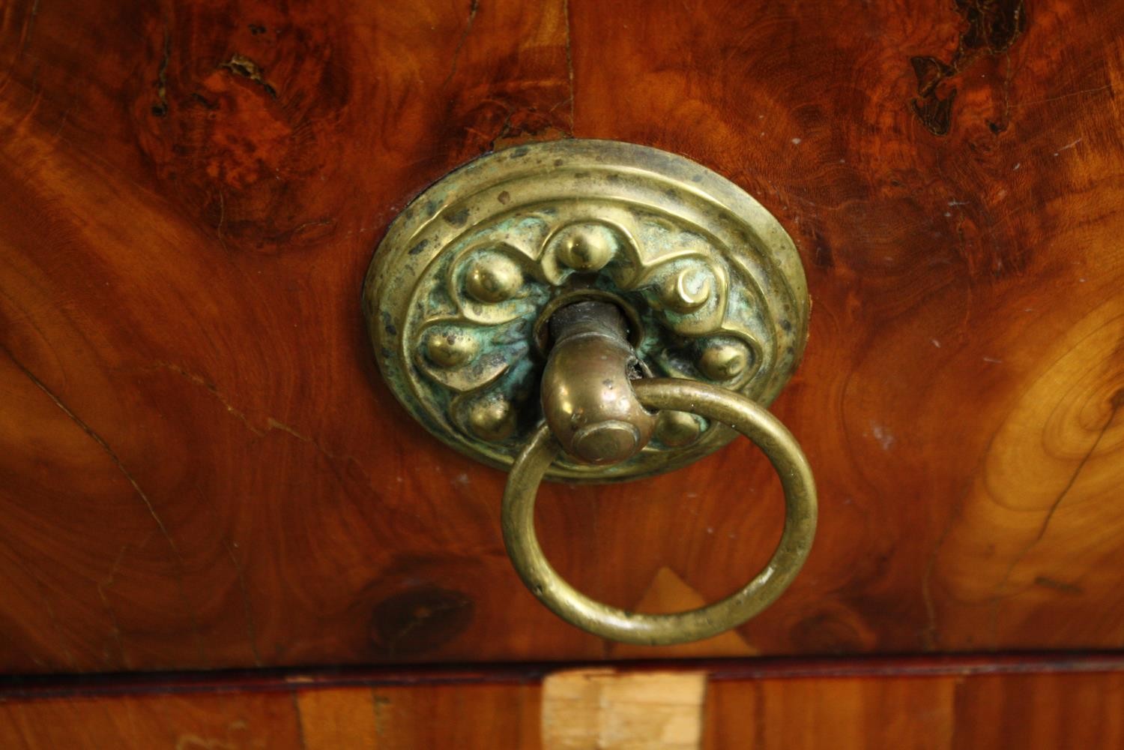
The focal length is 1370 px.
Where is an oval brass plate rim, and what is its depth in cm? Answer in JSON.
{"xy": [596, 166], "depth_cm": 15.3}
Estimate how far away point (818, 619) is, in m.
0.197
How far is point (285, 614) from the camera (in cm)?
19.1
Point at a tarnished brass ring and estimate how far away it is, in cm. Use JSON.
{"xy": [678, 621], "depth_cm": 15.7}
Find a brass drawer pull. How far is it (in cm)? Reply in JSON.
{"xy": [596, 339], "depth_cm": 15.0}
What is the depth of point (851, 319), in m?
0.169
